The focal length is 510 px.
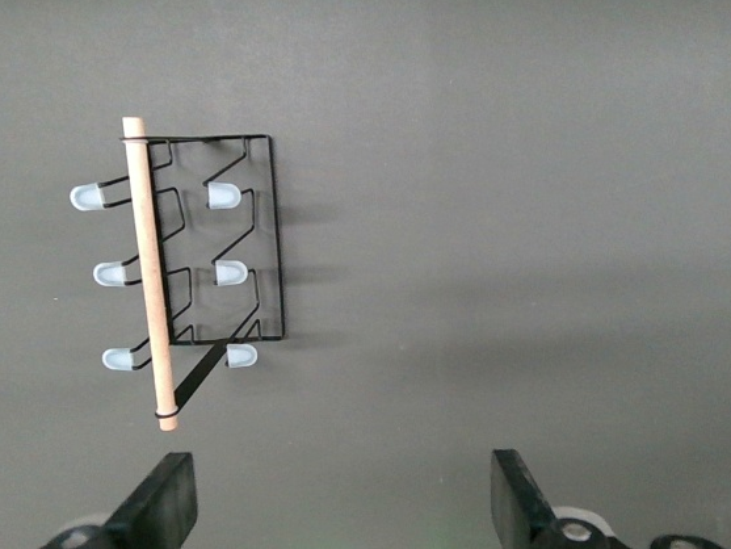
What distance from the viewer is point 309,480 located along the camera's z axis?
0.629 metres

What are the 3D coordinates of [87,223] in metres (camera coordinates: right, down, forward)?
(-0.307, -0.056, 0.568)

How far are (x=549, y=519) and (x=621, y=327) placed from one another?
1.739 ft

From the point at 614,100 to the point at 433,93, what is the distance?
18.8 cm

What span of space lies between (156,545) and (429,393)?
0.497m

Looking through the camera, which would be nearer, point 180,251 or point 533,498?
point 533,498

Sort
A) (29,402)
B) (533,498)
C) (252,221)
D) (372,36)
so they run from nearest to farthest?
(533,498), (372,36), (252,221), (29,402)

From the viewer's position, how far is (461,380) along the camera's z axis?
23.44 inches

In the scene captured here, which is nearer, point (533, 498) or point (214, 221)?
point (533, 498)

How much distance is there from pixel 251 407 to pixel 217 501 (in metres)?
0.141

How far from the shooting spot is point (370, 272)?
571 millimetres

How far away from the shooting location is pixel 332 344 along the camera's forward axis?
0.590 metres

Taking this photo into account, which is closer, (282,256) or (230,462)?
(282,256)

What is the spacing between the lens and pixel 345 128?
53.8 cm

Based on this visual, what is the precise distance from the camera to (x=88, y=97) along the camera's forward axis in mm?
538

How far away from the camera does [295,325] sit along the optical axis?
586 millimetres

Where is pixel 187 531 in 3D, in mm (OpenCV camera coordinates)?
(-51, 74, 144)

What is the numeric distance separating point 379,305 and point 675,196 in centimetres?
34.3

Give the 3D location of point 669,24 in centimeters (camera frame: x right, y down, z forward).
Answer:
(30.6, -25.1, 50.9)

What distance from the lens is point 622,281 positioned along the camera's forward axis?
1.856 feet

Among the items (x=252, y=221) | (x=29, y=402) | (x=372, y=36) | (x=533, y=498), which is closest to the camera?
(x=533, y=498)

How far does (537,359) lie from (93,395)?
531 millimetres

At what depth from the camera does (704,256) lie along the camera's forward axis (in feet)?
1.828
